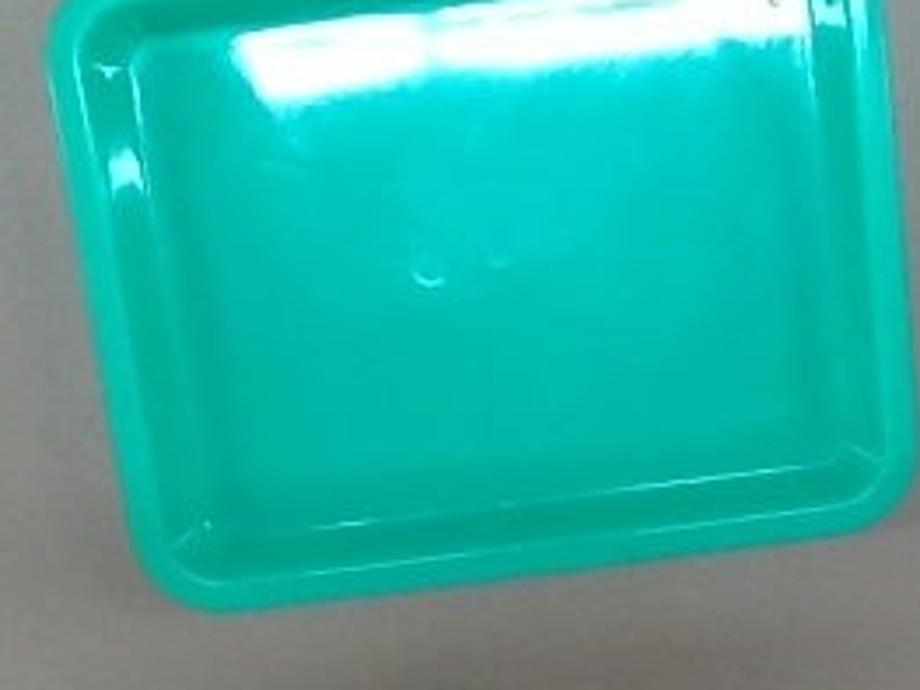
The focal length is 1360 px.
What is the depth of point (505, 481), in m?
0.596
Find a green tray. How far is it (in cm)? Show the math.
Pixel: (494, 236)
Endpoints: (92, 299), (897, 199)
Size in pixels = sqrt((897 - 92)^2 + (299 - 199)^2) = 811 px
True size ≈ 33.1 cm
Distance from the camera = focal length * true size / size in pixels = 1360 * 33.1 / 811 = 55.5 cm
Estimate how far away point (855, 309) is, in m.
0.574
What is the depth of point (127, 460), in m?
0.562
